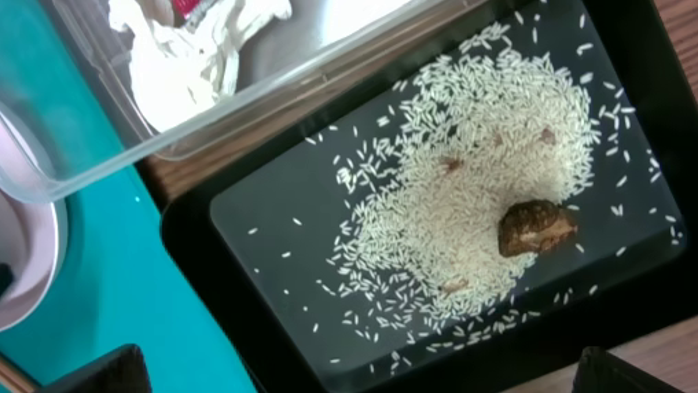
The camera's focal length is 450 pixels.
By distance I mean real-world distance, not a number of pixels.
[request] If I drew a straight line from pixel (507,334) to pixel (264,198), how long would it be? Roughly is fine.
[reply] 18 centimetres
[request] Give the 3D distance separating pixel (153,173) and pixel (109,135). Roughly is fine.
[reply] 3 centimetres
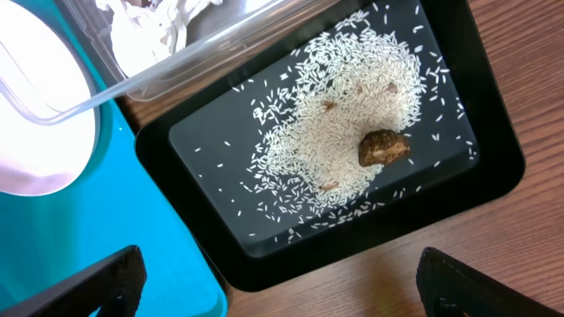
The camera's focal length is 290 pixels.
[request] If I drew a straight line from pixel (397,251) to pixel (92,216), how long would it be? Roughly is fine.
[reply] 33 centimetres
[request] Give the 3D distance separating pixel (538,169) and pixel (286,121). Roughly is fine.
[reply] 23 centimetres
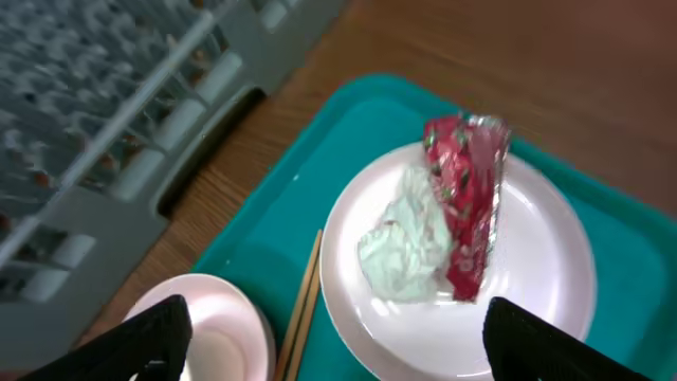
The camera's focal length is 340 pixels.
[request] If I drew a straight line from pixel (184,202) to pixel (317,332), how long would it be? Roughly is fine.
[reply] 18 centimetres
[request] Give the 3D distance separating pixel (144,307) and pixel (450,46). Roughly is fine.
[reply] 35 centimetres
